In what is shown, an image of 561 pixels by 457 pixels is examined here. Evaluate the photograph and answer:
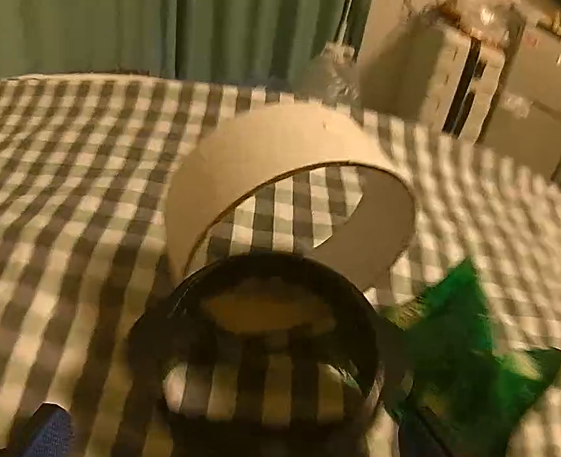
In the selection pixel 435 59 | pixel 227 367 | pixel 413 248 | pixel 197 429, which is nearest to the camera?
pixel 197 429

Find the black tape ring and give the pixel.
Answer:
(260, 364)

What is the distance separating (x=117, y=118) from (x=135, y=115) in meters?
0.011

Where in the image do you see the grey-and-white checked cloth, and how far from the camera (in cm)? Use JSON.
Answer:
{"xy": [44, 215], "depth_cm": 16.3}

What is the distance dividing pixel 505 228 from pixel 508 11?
1.556 meters

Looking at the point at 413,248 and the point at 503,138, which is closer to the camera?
the point at 413,248

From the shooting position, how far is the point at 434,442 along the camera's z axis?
0.082 meters

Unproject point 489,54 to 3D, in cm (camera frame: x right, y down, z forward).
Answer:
(71.8, -61.7, 113.1)

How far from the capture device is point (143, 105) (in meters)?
0.239

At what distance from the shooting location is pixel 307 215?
0.191m

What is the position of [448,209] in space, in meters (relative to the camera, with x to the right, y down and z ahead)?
(0.098, -0.014, 0.219)

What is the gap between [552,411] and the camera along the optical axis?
13.3 centimetres

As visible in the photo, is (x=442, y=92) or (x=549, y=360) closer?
(x=549, y=360)

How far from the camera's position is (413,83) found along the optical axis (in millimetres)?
1405

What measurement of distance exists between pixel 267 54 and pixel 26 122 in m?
1.594

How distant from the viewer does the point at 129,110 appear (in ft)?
0.768

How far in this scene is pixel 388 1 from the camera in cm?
140.8

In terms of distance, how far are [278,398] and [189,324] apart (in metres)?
0.038

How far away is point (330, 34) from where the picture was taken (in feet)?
5.085
